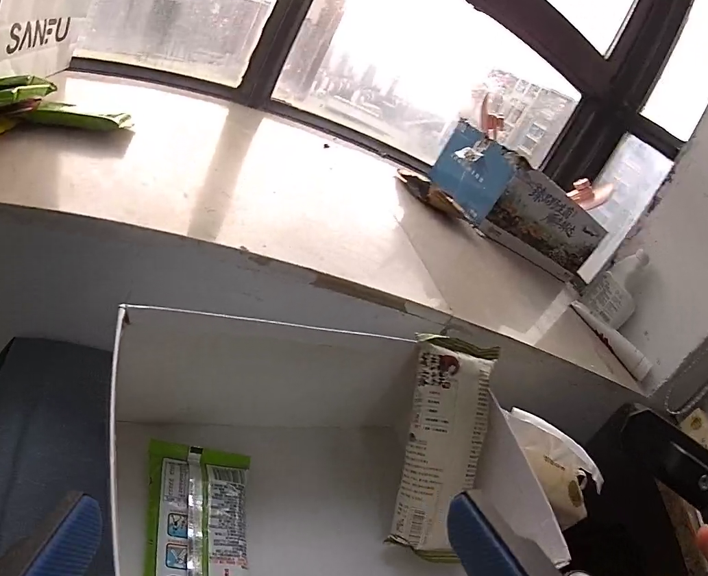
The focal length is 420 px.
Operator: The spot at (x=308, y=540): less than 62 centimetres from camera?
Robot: yes
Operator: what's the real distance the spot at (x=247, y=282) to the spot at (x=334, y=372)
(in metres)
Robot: 0.098 metres
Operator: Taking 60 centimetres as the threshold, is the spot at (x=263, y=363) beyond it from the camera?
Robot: no
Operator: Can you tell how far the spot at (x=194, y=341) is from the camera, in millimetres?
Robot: 253 millimetres
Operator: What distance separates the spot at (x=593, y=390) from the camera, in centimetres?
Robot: 55.3 centimetres
